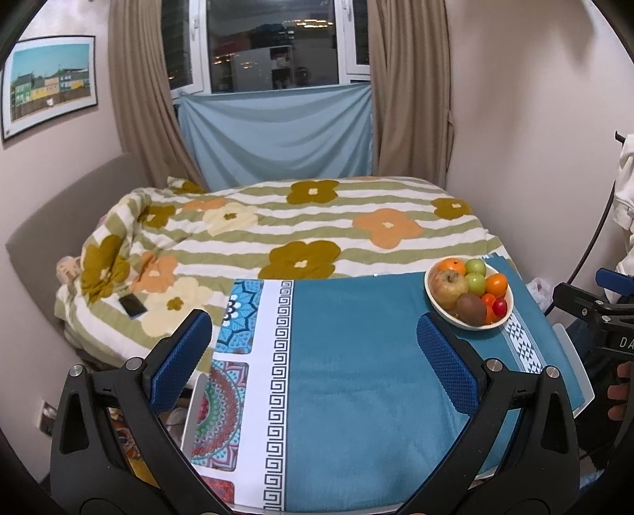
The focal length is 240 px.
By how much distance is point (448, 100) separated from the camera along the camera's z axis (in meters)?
1.191

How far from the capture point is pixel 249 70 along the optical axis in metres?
1.270

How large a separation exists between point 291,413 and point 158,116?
1.709 metres

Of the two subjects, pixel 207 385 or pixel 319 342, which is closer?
pixel 207 385

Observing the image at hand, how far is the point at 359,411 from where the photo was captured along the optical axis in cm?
27.3

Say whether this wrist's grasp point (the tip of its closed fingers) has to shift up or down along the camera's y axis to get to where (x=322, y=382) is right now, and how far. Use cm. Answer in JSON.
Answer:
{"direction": "down", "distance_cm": 17.1}

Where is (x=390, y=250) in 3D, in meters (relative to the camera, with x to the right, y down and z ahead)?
(0.277, 0.032, 0.873)

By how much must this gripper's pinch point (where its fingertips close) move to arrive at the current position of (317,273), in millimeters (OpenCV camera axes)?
(6, 65, 654)

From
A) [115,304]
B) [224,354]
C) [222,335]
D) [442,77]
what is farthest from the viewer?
[442,77]

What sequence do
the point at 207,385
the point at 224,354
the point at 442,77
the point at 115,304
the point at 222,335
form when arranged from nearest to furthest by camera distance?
the point at 207,385 → the point at 224,354 → the point at 222,335 → the point at 115,304 → the point at 442,77

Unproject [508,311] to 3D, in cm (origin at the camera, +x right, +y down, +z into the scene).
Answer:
(35.9, 13.0, 33.6)

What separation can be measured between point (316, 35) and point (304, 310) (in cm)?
164.6

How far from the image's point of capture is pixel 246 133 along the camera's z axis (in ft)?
4.820

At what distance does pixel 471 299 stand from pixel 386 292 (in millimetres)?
173

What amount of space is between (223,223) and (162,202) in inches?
19.70

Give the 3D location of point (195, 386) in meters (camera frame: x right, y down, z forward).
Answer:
(-0.167, 0.202, 0.267)

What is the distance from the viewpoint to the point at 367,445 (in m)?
0.229

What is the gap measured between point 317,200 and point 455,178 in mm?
930

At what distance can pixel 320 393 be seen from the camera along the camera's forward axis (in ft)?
0.991

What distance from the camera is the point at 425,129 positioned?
54.10 inches

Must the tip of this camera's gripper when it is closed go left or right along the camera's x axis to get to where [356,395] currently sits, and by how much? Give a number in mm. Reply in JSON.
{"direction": "right", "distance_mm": 59}

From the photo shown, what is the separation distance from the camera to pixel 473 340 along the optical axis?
13.29 inches

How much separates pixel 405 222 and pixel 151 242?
1.116 metres

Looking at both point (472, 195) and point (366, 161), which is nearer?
point (472, 195)

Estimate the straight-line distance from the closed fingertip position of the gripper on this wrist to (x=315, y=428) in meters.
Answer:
0.248

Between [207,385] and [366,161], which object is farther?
[366,161]

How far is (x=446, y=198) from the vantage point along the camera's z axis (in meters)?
1.165
